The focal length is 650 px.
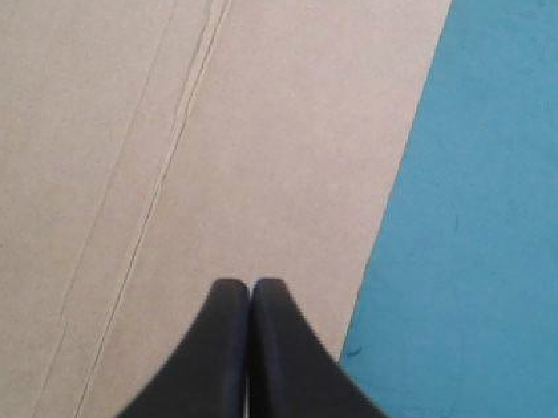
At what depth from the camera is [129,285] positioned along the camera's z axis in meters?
0.282

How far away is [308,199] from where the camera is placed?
0.289m

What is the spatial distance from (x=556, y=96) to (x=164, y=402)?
0.881 ft

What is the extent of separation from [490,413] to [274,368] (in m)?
0.225

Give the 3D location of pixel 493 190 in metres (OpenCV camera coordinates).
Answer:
(0.094, -0.009, 0.295)

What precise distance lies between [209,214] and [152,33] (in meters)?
0.087

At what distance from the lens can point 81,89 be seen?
287 mm

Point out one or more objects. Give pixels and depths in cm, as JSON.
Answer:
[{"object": "box", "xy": [85, 132], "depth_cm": 28.6}]

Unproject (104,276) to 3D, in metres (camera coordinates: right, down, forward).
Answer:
(-0.075, 0.029, 0.281)

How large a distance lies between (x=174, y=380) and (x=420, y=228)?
0.722 ft

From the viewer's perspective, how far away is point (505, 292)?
0.292m

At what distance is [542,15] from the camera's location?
0.990 ft

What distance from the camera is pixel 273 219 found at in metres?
0.287

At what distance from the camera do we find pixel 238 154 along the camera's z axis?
289 millimetres

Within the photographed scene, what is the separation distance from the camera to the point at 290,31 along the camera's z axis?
29.5 cm
